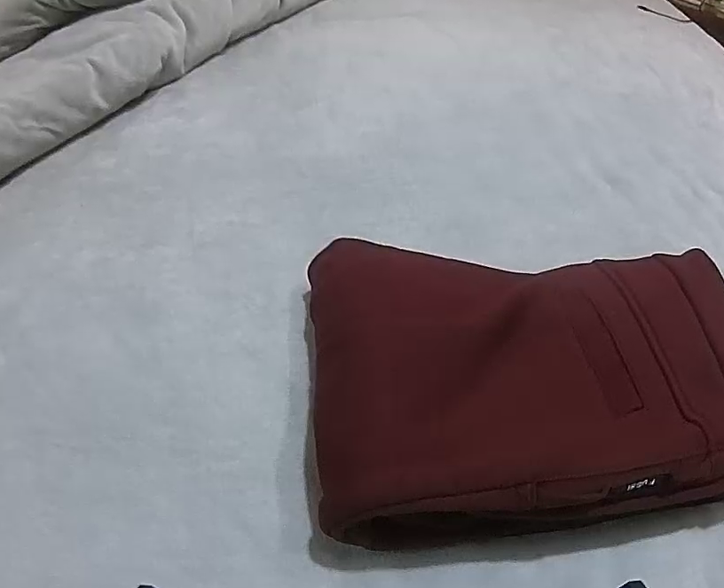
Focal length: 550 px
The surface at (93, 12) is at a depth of 0.792 meters.
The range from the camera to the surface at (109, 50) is 0.649 meters.
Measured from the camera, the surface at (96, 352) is 0.381 meters away.
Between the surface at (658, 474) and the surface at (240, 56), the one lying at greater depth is the surface at (240, 56).
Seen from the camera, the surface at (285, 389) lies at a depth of 0.352 meters.
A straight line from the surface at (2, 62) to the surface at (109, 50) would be 0.267 meters long.
